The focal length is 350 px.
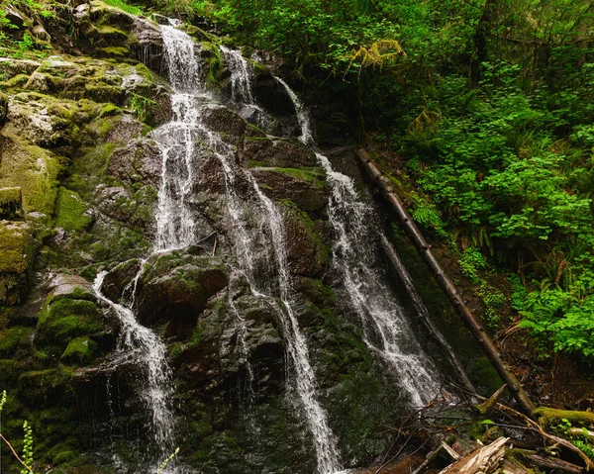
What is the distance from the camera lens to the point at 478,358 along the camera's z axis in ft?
21.2

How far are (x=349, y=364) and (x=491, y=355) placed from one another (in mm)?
2400

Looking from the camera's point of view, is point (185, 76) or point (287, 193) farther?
point (185, 76)

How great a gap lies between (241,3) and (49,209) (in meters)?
7.55

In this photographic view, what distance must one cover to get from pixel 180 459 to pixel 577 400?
5862 mm

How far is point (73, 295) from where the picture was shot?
4.46 meters

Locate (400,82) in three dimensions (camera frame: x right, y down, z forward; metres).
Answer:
(2.85, -4.26, 9.71)

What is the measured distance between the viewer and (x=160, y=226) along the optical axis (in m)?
5.91

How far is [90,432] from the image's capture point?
416cm

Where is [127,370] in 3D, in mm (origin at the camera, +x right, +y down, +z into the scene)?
(-2065, 1626, 4281)

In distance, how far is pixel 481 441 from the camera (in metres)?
4.11

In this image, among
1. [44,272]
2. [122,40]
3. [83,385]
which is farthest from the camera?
[122,40]

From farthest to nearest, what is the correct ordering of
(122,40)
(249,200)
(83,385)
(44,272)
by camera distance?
1. (122,40)
2. (249,200)
3. (44,272)
4. (83,385)

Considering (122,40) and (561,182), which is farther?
(122,40)

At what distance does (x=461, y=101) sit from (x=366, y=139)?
2590mm

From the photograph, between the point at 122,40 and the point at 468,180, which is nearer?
the point at 468,180

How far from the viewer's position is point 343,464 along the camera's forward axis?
4.69 meters

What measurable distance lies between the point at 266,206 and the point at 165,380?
3.35m

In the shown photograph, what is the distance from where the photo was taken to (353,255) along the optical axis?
751 centimetres

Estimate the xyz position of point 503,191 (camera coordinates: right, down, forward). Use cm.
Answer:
(409, -90, 697)

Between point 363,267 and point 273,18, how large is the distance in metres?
6.62

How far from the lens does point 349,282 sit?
7074 millimetres

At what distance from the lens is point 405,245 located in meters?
7.58
